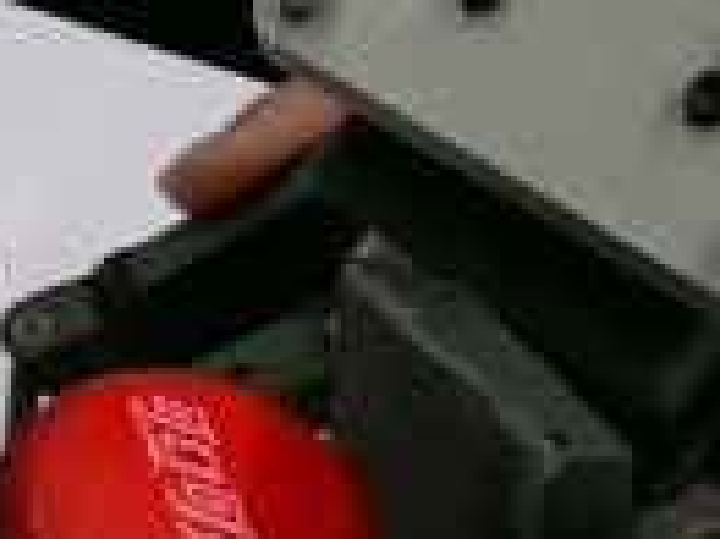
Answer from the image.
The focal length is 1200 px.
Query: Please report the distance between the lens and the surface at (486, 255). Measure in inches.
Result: 5.9 in
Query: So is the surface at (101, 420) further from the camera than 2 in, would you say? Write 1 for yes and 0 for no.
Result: 1
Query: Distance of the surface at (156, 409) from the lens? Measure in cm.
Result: 11.0 cm
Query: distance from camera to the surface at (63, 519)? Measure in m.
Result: 0.094 m
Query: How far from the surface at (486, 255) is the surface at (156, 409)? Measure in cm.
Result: 5.3 cm
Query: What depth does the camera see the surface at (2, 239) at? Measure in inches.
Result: 16.4 in
